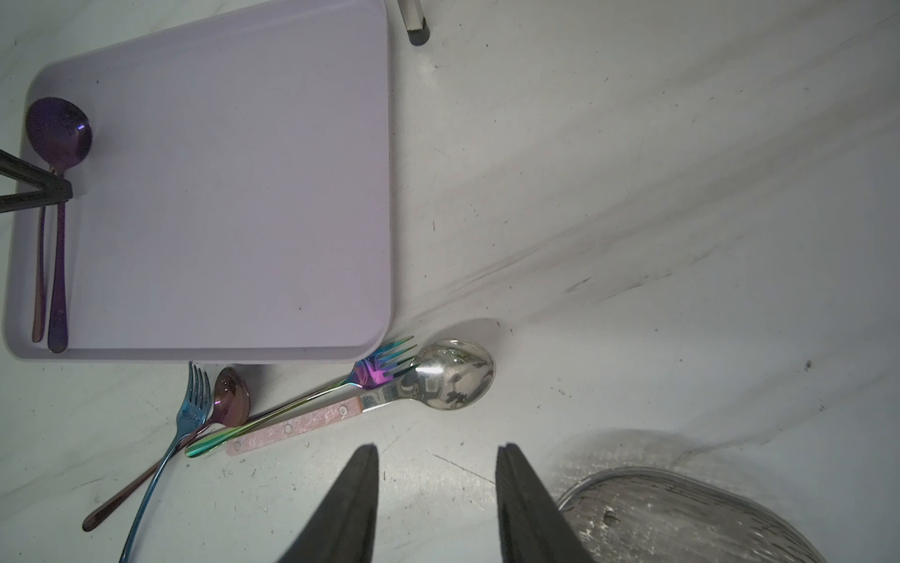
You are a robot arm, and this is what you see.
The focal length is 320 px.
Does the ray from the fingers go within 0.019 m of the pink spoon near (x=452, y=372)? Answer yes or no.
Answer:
No
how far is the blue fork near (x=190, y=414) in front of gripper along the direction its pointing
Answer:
~0.112 m
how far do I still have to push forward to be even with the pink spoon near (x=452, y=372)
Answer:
~0.080 m
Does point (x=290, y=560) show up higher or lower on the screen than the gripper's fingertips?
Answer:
Lower
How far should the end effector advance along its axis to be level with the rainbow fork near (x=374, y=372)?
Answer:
~0.105 m
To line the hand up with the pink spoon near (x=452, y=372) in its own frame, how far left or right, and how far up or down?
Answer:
Right 0.006 m, then down 0.038 m
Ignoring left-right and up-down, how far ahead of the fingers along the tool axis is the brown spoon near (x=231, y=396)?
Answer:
~0.107 m
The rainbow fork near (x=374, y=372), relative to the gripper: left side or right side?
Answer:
Left
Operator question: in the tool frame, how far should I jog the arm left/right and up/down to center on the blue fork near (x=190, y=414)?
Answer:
Left 0.196 m, then down 0.108 m
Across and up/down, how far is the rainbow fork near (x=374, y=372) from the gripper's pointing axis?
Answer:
Left 0.047 m, then down 0.061 m
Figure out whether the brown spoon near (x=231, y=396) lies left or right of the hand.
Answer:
Left
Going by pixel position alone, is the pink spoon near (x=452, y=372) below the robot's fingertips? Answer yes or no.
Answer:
No
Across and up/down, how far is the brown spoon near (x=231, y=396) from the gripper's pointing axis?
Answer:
Left 0.154 m, then down 0.085 m
